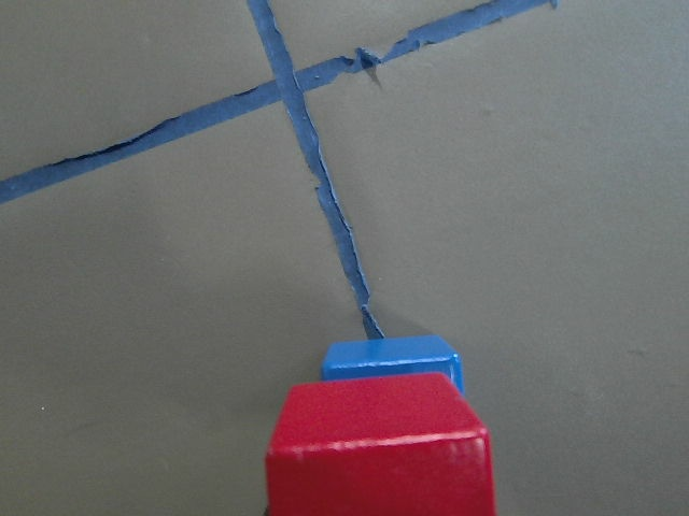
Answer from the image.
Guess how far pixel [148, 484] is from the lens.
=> 22.8 centimetres or so.
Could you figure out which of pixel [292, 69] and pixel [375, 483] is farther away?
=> Pixel [292, 69] is more distant.
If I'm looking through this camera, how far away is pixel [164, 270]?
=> It's about 22.9 centimetres away.
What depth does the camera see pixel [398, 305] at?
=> Roughly 22.6 centimetres.
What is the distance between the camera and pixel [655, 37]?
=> 22.5 centimetres.
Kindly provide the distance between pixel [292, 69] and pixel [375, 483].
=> My estimate is 18.2 centimetres.
